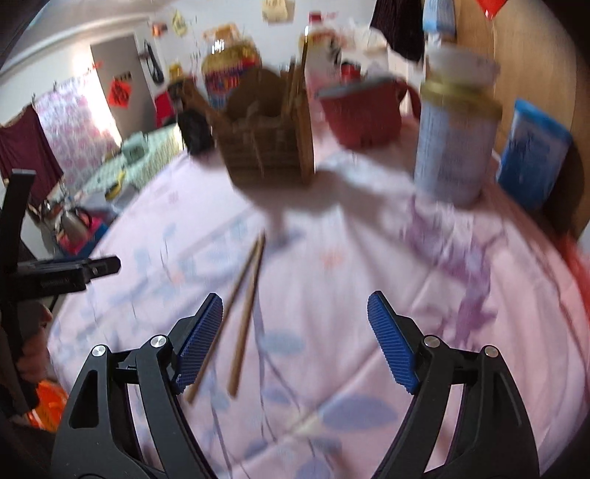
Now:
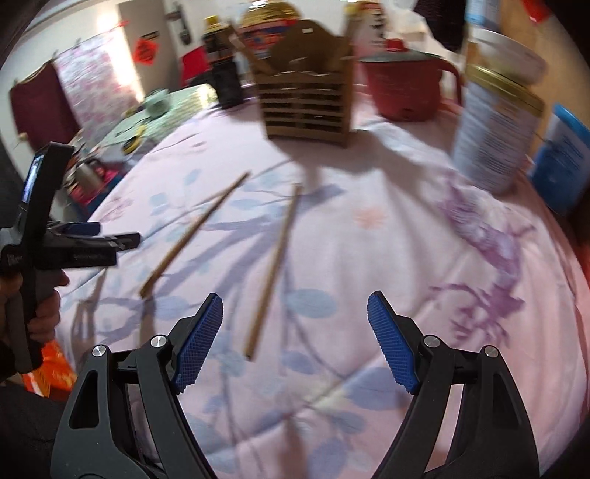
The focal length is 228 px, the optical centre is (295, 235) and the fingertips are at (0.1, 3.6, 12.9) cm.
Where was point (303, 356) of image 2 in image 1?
[279, 391]
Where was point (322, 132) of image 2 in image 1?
[283, 177]
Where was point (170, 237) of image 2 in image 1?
[155, 291]
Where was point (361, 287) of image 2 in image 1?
[326, 324]
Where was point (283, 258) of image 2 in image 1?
[255, 304]
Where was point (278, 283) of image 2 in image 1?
[251, 328]
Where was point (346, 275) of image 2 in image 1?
[311, 314]
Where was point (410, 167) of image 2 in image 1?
[370, 199]
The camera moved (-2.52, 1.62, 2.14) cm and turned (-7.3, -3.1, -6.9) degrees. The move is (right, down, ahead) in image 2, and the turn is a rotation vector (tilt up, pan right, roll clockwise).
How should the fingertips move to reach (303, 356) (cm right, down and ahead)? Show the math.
Same point in image 1: (279, 391)
Lens distortion: too large to triangulate
Estimated depth ≈ 15.7 cm
Right of the camera ≈ 0.6 cm
Down from the camera ≈ 9.3 cm
Offset = (right, down, depth) − fingertips = (0.6, 9.3, 15.7) − (0.1, 3.6, 12.9) = (0.5, 5.7, 2.8) cm
Between the fingers? no
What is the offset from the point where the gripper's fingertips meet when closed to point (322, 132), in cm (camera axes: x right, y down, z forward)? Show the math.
Same point in image 1: (283, 177)
Lens distortion: too large to triangulate
Estimated depth ≈ 31.5 cm
Right of the camera ≈ 4.1 cm
Down from the camera ≈ -15.5 cm
Offset = (right, down, depth) − fingertips = (4.1, -15.5, 31.5) − (0.1, 3.6, 12.9) = (4.0, -19.1, 18.6) cm
Between the fingers? no
